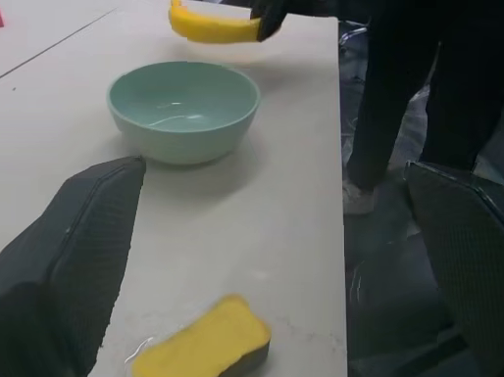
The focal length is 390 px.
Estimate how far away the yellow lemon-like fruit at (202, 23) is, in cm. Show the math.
Real size ~ 11.7 cm
Edge pixels: (169, 14), (256, 38)
Size in the image = sqrt((256 - 169)**2 + (38 - 14)**2) = 90 px
Depth = focal length * real size / size in the image = 390 * 11.7 / 90 = 50.7 cm
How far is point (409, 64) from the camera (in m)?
0.876
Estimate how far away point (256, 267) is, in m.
0.252
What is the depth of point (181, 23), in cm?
48.0
